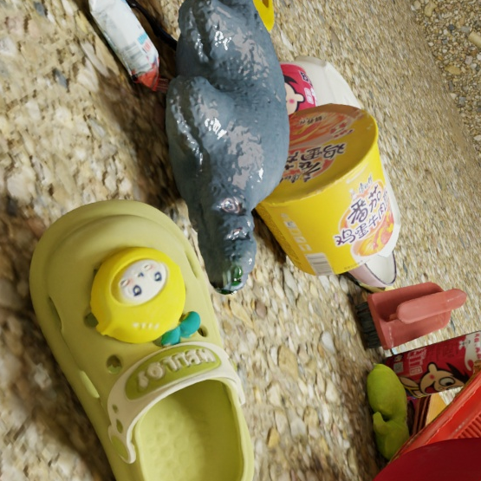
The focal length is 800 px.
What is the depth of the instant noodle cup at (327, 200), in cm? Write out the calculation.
Opposite edges: (326, 104), (325, 275)
Physical size across the line of sight ≈ 15.8 cm
Size in pixels = √((326 − 325)² + (275 − 104)²) = 171 px
Depth = focal length × physical size / size in pixels = 800 × 15.8 / 171 = 73.9 cm
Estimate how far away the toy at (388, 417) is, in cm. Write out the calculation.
Opposite edges: (375, 364), (391, 459)
Physical size across the line of sight ≈ 10.0 cm
Size in pixels = √((391 − 375)² + (459 − 364)²) = 96 px
Depth = focal length × physical size / size in pixels = 800 × 10.0 / 96 = 83.3 cm
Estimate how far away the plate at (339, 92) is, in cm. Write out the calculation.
Opposite edges: (283, 62), (388, 257)
Physical size across the line of sight ≈ 25.5 cm
Size in pixels = √((388 − 283)² + (257 − 62)²) = 221 px
Depth = focal length × physical size / size in pixels = 800 × 25.5 / 221 = 92.3 cm
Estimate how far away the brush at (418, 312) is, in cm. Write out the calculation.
Opposite edges: (359, 325), (466, 298)
Physical size across the line of sight ≈ 12.8 cm
Size in pixels = √((466 − 359)² + (325 − 298)²) = 110 px
Depth = focal length × physical size / size in pixels = 800 × 12.8 / 110 = 93.1 cm
